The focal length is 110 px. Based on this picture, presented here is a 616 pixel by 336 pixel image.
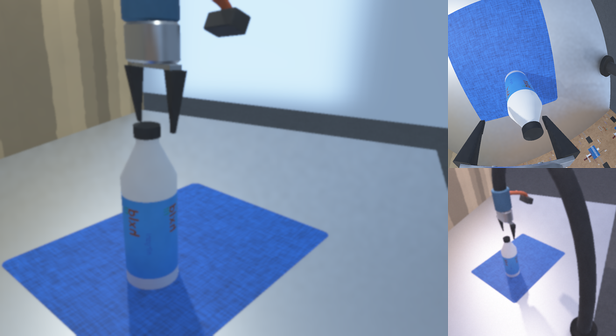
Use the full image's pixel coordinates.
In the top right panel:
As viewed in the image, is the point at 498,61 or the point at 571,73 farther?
the point at 571,73

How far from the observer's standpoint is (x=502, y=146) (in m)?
0.43

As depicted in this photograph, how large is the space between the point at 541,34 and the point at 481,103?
276 mm

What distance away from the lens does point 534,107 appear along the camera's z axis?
0.17m

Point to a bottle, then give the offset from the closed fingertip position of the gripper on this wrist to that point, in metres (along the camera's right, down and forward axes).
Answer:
(523, 105), offset (0.011, -0.014, 0.032)

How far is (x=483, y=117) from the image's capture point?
33.5 centimetres

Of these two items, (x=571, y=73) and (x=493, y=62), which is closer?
(x=493, y=62)

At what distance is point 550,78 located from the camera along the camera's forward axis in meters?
0.34

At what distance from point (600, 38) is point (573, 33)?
13.7 cm

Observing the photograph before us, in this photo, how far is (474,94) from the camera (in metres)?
0.29

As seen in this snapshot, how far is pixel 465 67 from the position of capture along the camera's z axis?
25.1 centimetres

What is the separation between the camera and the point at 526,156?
20.69 inches

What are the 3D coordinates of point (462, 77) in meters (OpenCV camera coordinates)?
(-0.197, -0.018, 0.260)

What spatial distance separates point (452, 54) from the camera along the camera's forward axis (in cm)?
22.4

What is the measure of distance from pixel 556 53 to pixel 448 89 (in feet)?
1.15

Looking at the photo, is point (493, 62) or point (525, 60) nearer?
point (493, 62)

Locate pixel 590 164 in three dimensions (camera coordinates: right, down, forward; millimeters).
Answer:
(321, 400, 386)

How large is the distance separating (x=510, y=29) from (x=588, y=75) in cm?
32.4
